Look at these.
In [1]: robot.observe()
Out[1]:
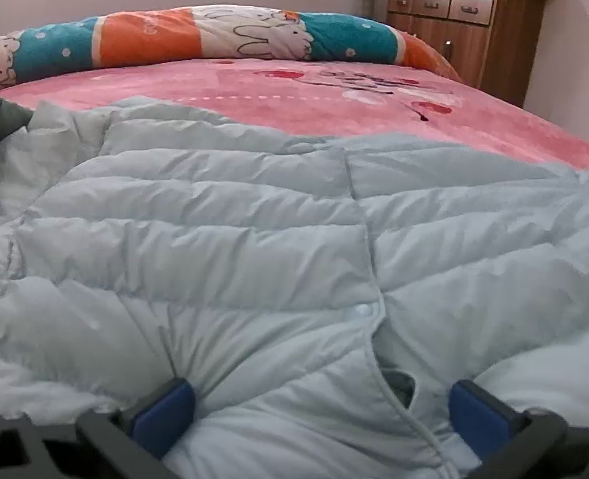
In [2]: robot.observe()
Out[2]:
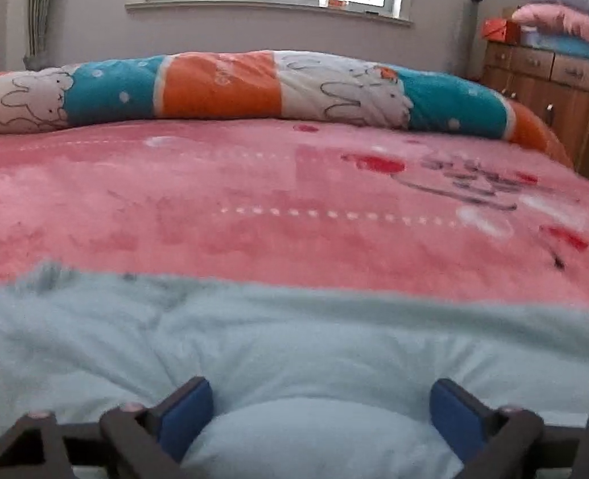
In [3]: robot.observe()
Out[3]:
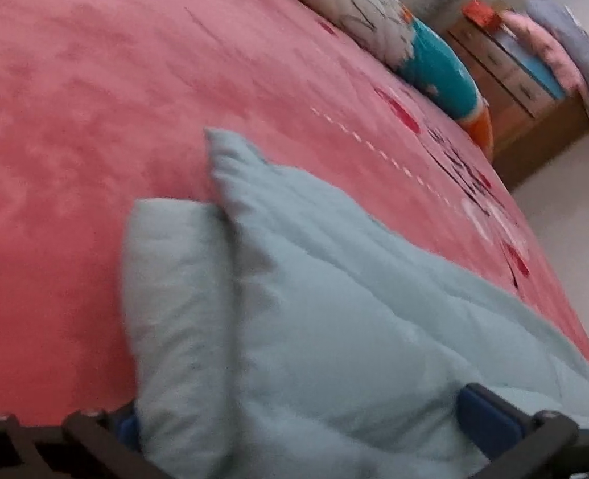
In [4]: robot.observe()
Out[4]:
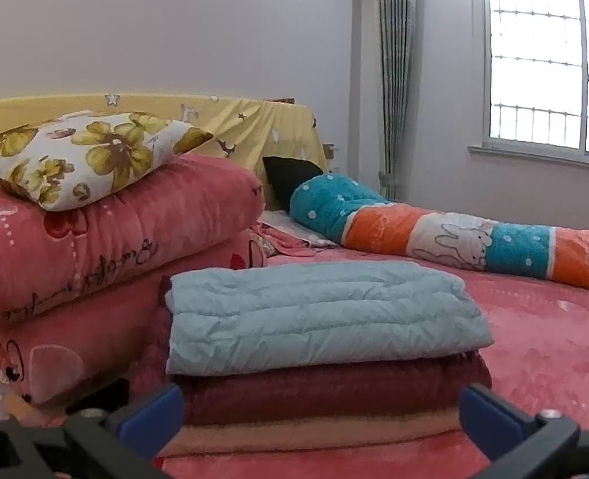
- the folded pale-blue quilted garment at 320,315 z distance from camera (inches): 19.3
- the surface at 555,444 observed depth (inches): 2.7
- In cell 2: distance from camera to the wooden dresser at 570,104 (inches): 49.7
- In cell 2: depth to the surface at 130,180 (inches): 17.5
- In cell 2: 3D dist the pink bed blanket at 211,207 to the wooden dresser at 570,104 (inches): 57.8
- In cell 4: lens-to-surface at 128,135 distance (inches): 25.7
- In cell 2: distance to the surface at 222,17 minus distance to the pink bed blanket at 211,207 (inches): 58.7
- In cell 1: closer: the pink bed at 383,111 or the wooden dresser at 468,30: pink bed
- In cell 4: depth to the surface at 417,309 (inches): 19.9
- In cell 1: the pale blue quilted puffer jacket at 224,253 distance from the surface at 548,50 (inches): 70.1
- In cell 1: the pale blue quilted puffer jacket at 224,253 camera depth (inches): 6.5
